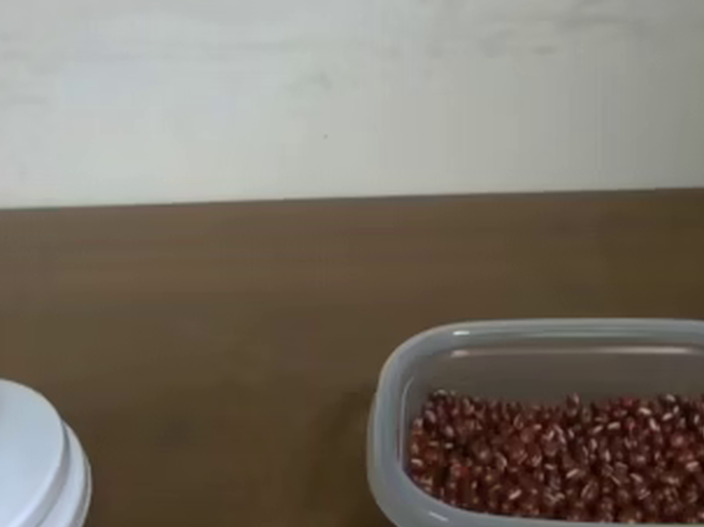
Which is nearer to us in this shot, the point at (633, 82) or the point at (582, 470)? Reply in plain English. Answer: Looking at the point at (633, 82) and the point at (582, 470), what sits nearer the lens is the point at (582, 470).
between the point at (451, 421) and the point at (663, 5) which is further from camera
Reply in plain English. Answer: Of the point at (451, 421) and the point at (663, 5), the one with the larger depth is the point at (663, 5).
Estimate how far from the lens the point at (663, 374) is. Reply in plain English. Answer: From the lens, the point at (663, 374) is about 308 millimeters away.
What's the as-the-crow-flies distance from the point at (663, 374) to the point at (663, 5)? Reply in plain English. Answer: The distance separating the point at (663, 374) and the point at (663, 5) is roughly 349 millimeters.
